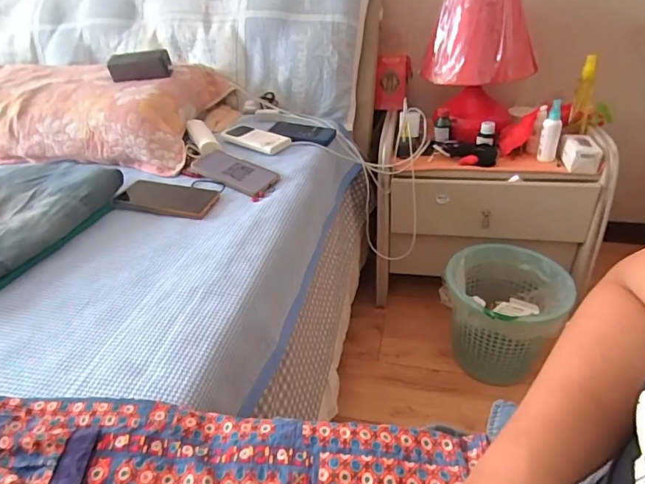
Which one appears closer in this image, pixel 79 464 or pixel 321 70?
pixel 79 464

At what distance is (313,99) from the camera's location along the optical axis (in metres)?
1.05

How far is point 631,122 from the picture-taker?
3.824 feet

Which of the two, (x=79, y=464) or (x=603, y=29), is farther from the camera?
(x=603, y=29)

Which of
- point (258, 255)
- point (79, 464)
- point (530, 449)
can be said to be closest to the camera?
point (530, 449)

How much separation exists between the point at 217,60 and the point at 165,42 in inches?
8.17

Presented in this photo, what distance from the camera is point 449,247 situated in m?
1.07

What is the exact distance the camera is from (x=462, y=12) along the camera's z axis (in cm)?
92.7

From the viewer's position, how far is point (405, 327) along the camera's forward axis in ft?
3.74

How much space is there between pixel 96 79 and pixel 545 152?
1.04 metres

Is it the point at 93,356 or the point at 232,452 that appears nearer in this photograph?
the point at 232,452

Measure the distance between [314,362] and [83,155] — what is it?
2.015 ft

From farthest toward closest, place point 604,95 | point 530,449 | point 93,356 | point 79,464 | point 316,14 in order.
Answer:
point 604,95 > point 316,14 > point 93,356 > point 79,464 > point 530,449

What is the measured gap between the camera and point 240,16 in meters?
1.03

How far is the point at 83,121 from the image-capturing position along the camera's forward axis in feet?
2.78

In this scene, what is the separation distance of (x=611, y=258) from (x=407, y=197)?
775 mm

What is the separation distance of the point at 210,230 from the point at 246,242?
0.07 m

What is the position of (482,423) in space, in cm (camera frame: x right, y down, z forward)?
(33.1, 37.4, 91.8)

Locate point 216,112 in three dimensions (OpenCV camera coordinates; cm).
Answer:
(-26.2, -32.0, 104.4)

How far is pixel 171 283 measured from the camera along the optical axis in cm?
57.2

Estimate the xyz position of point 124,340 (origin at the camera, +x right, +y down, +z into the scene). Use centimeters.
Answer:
(-22.4, 11.0, 49.0)

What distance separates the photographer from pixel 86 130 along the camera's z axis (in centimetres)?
84.0

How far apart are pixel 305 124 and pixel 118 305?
598 mm
